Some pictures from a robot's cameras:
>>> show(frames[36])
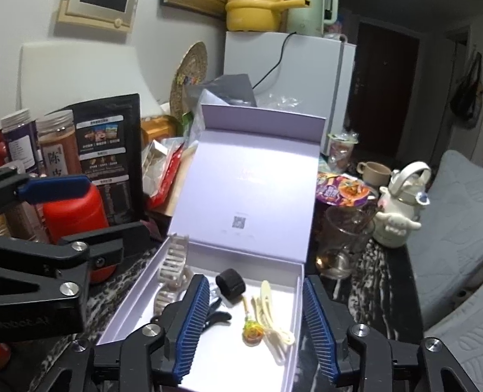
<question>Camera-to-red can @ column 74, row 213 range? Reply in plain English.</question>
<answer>From the viewpoint of this photo, the red can @ column 74, row 213 is 30.0 cm away.</answer>
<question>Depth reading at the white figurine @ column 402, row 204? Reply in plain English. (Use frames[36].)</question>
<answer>The z-distance from the camera to the white figurine @ column 402, row 204 is 43.1 cm.</answer>
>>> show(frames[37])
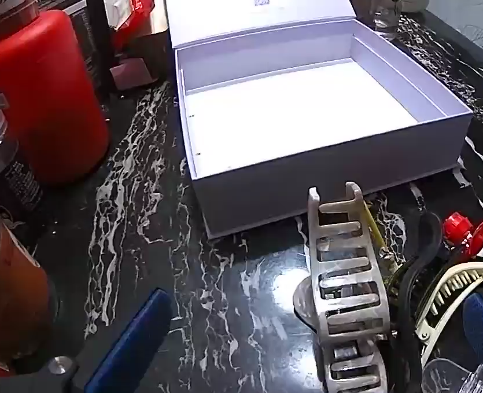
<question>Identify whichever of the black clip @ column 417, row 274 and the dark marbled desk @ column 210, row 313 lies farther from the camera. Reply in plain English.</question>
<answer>In terms of distance to the camera, between the black clip @ column 417, row 274 and the dark marbled desk @ column 210, row 313 the larger belongs to the dark marbled desk.</answer>
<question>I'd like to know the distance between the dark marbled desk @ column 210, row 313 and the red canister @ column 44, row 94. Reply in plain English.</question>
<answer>The distance of the dark marbled desk @ column 210, row 313 from the red canister @ column 44, row 94 is about 22.3 cm.</answer>
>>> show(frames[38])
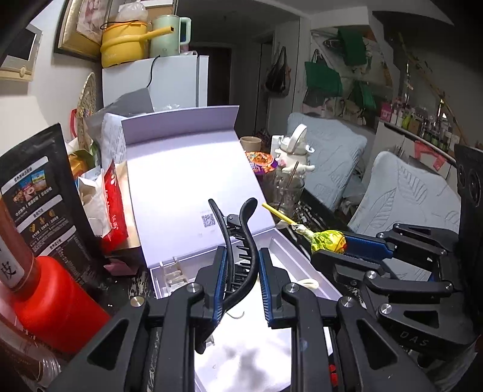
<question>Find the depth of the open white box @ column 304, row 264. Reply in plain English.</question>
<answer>The open white box @ column 304, row 264 has a depth from the camera of 27.2 cm.</answer>
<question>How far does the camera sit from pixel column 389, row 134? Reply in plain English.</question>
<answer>Seen from the camera, pixel column 389, row 134 lies at a depth of 112.1 cm.</answer>
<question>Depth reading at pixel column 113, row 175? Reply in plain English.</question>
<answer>From the viewpoint of this photo, pixel column 113, row 175 is 25.9 cm away.</answer>
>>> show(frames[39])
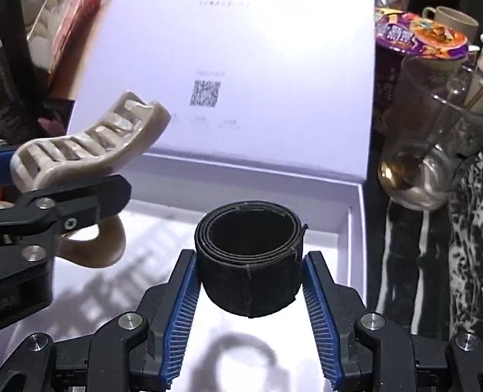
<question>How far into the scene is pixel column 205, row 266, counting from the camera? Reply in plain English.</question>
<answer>Along the camera's viewing axis, pixel column 205, row 266 is 10.9 cm out.</answer>
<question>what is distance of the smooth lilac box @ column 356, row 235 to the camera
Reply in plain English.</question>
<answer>Relative to the camera, the smooth lilac box @ column 356, row 235 sits at a depth of 18.3 cm.</answer>
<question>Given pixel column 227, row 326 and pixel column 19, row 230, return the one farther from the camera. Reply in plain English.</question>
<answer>In terms of distance to the camera, between pixel column 227, row 326 and pixel column 19, row 230 the larger belongs to pixel column 227, row 326.</answer>
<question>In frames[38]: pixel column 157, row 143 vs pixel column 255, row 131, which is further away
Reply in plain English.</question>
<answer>In terms of distance to the camera, between pixel column 157, row 143 and pixel column 255, row 131 the larger belongs to pixel column 255, row 131.</answer>
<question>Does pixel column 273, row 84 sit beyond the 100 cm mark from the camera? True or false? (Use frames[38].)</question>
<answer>true</answer>
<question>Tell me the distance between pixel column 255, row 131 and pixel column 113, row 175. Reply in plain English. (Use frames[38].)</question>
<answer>Pixel column 113, row 175 lies at a distance from pixel column 255, row 131 of about 303.7 cm.</answer>
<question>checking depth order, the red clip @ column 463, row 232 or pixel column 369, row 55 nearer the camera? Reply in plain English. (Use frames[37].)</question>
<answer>When the red clip @ column 463, row 232 and pixel column 369, row 55 are compared by distance to the camera, the closer is the red clip @ column 463, row 232.</answer>
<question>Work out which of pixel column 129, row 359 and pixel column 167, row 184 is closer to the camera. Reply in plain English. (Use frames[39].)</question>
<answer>Pixel column 129, row 359 and pixel column 167, row 184 differ in depth, and the closer of them is pixel column 129, row 359.</answer>
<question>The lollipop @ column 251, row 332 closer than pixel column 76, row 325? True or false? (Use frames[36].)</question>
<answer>false</answer>
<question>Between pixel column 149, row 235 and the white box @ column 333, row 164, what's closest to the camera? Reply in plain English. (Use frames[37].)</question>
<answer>Looking at pixel column 149, row 235 and the white box @ column 333, row 164, the camera sits closer to the white box @ column 333, row 164.</answer>
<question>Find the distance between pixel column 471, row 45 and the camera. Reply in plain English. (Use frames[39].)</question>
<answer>Seen from the camera, pixel column 471, row 45 lies at a depth of 24.8 cm.</answer>
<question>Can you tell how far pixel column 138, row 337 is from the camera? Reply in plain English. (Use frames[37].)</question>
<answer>Pixel column 138, row 337 has a depth from the camera of 8.8 cm.</answer>
